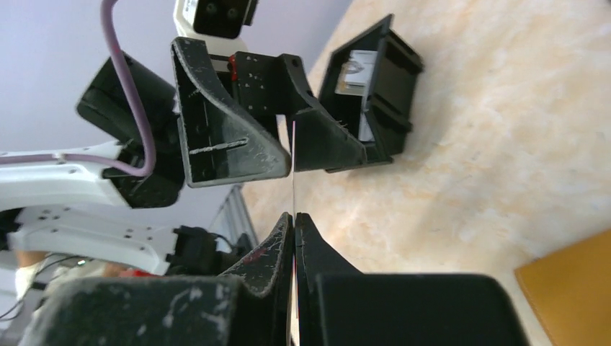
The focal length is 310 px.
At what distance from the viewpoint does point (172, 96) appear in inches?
11.00

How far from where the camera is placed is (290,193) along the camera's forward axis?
571 millimetres

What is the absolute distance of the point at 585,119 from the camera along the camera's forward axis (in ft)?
0.778

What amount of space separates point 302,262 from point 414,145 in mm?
318

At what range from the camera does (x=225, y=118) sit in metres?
0.198

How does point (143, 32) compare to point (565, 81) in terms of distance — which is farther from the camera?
point (143, 32)

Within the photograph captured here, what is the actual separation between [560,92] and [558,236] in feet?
0.406

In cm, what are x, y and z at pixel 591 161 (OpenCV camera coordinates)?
(20.8, -1.0, 22.4)

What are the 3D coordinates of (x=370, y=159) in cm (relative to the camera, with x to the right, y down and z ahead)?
(7.8, -1.9, 37.6)

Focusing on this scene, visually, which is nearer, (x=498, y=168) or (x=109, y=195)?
(x=498, y=168)

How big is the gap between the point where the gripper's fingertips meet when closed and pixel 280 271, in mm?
69

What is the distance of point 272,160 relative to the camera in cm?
16.8

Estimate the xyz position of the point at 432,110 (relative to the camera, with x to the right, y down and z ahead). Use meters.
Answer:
(0.151, -0.076, 0.369)

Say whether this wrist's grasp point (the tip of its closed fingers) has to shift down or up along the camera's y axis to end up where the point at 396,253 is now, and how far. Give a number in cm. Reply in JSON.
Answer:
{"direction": "down", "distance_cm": 6.3}

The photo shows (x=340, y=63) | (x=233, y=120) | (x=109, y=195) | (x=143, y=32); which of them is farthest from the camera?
(x=143, y=32)

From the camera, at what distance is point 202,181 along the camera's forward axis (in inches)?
8.13

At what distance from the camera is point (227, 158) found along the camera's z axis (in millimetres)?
198

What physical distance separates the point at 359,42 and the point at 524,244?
31.7 cm

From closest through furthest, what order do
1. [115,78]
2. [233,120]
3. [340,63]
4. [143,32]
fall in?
[233,120], [115,78], [340,63], [143,32]

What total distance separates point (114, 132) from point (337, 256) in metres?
0.276

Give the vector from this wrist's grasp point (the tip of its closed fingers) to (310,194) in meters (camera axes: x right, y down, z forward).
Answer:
(0.012, 0.012, 0.365)

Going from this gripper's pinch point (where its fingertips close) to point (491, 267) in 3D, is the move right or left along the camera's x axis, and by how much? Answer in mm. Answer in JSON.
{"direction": "right", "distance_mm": 154}

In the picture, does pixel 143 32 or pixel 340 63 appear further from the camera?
pixel 143 32

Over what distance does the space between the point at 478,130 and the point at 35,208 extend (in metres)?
0.544

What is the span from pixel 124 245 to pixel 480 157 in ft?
1.549

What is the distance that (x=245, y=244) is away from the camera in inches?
24.46

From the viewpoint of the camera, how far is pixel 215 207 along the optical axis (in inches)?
32.99
